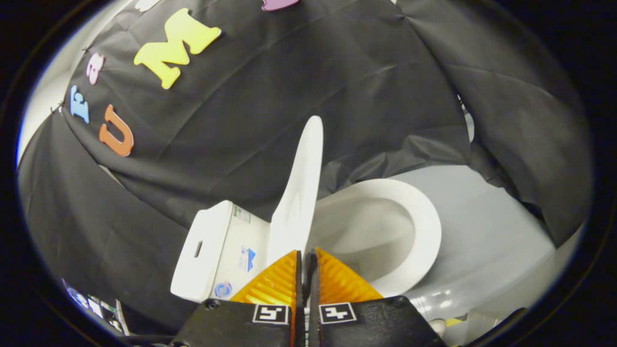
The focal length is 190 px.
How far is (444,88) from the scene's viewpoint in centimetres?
64.2

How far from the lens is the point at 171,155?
3.098 feet

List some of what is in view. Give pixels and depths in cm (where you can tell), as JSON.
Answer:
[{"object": "pale grey floor", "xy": [495, 225]}, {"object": "lid", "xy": [299, 186]}, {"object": "toilet", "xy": [254, 249], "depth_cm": 52.0}, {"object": "seat ring", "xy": [419, 237]}]

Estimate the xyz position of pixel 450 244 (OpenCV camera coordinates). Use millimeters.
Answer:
(559, 320, 554)

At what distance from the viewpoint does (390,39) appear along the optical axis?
54.4 centimetres

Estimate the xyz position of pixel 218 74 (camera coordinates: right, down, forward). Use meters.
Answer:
(-0.396, -0.503, 0.680)

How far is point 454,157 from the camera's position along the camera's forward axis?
32.24 inches

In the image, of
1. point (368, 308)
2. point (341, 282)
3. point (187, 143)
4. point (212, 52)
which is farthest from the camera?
point (187, 143)

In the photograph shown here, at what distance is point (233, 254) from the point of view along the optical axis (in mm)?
447

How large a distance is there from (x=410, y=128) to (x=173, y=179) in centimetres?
148.5

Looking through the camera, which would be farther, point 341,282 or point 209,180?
point 209,180

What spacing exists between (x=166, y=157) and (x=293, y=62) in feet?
3.103

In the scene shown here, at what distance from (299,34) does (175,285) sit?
110.7 cm

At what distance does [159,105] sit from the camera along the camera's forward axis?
71.4 cm

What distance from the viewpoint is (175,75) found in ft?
2.013

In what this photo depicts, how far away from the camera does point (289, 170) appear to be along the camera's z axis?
3.713 feet

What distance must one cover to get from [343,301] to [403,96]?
95.7cm

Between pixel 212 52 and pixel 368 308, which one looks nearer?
pixel 368 308
